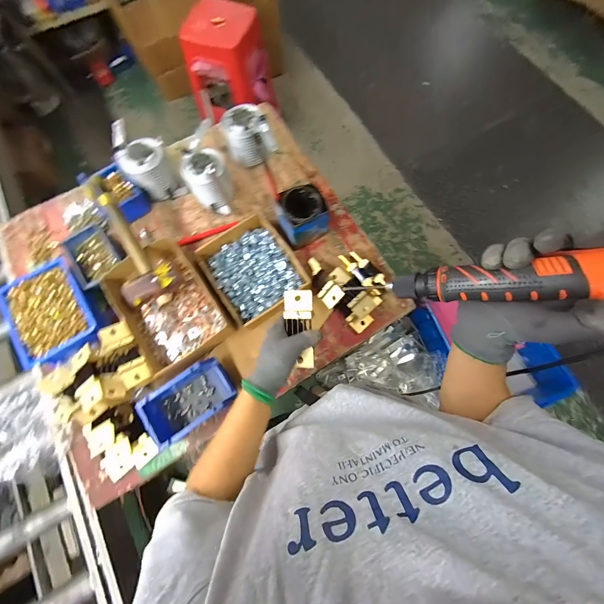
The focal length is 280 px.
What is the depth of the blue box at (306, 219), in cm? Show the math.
Opposite edges: (290, 188), (316, 239)
Physical span across the line of sight: about 13.3 cm
Span in pixels = sqrt((316 - 290)^2 + (239 - 188)^2) = 57 px
Depth = focal length * physical span / span in pixels = 280 * 13.3 / 57 = 65.3 cm
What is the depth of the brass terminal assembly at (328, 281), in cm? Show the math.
Opposite edges: (308, 260), (344, 297)
Physical span across the line of sight: about 11.6 cm
Span in pixels = sqrt((344 - 308)^2 + (297 - 260)^2) = 52 px
Depth = focal length * physical span / span in pixels = 280 * 11.6 / 52 = 62.5 cm
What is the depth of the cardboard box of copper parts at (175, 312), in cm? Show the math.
Opposite edges: (128, 257), (193, 363)
Physical span across the line of sight: about 27.4 cm
Span in pixels = sqrt((193 - 128)^2 + (363 - 257)^2) = 124 px
Depth = focal length * physical span / span in pixels = 280 * 27.4 / 124 = 61.9 cm
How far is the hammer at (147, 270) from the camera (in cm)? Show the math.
Opposite edges: (84, 182), (172, 290)
Physical span across the line of sight: about 29.1 cm
Span in pixels = sqrt((172 - 84)^2 + (290 - 182)^2) = 139 px
Depth = focal length * physical span / span in pixels = 280 * 29.1 / 139 = 58.6 cm
